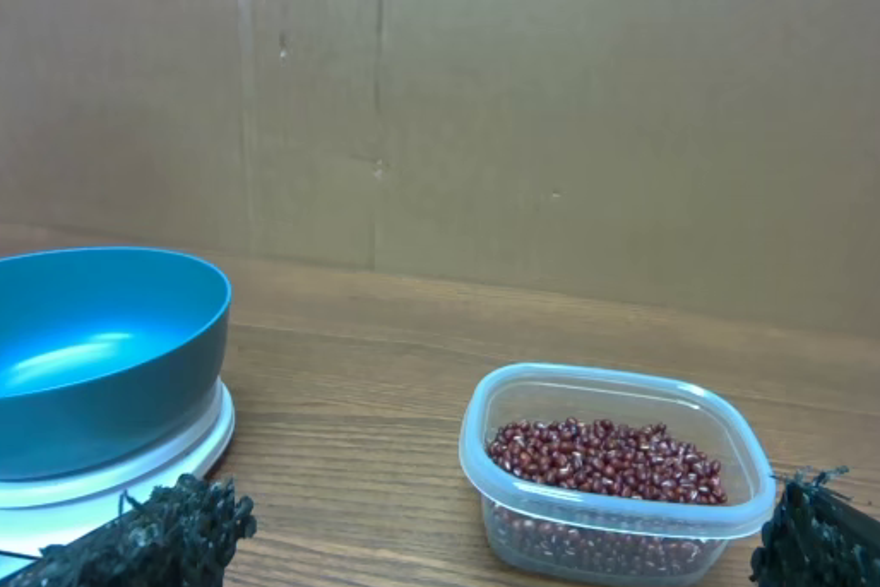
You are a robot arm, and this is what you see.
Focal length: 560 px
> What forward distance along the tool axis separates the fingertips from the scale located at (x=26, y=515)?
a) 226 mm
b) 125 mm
b
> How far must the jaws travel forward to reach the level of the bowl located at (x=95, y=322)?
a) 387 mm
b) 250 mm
b
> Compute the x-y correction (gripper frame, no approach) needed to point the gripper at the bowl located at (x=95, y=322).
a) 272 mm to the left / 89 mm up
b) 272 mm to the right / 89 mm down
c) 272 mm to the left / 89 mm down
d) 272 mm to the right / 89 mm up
c
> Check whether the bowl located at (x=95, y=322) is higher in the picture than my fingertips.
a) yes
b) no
a
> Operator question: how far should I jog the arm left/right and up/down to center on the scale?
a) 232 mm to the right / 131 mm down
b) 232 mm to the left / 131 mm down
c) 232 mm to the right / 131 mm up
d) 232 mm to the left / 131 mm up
b
